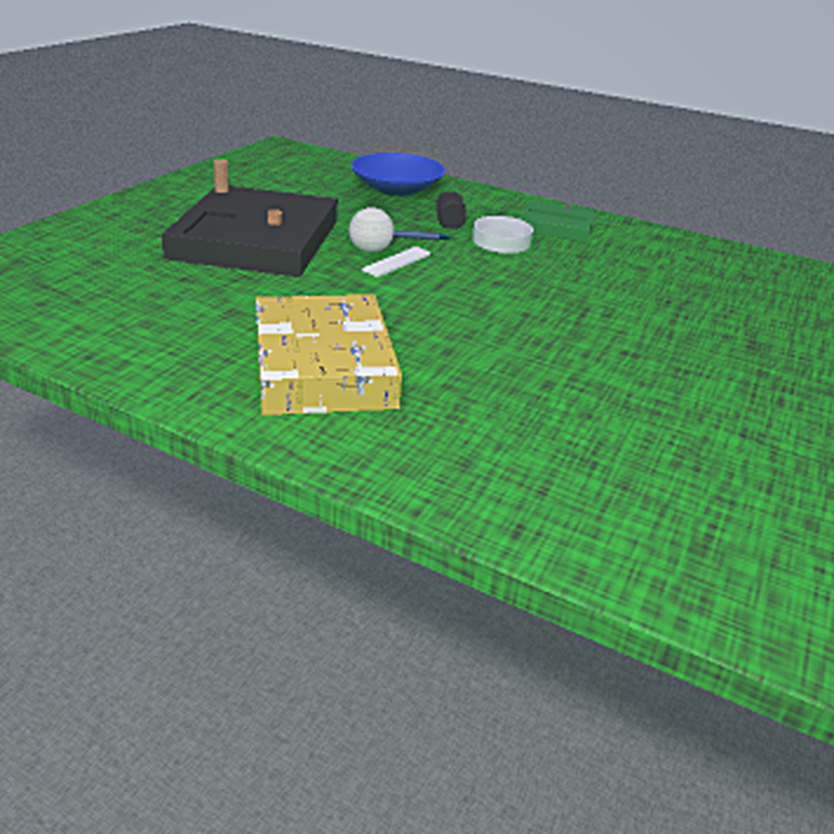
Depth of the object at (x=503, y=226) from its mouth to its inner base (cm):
1.8
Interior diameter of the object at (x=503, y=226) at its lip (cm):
7.6
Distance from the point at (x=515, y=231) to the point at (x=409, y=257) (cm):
18.5
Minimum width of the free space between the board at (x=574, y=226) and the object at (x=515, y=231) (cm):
1.3
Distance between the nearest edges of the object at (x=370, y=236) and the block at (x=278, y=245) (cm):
3.6
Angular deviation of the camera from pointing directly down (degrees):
56
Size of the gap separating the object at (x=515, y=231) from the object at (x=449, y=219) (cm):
1.8
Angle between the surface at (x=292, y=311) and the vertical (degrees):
90
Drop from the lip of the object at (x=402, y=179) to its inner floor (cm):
3.2
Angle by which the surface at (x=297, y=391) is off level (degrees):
89
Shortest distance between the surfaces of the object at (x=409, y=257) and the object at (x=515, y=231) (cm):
7.8
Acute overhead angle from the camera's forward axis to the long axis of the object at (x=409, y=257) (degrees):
37
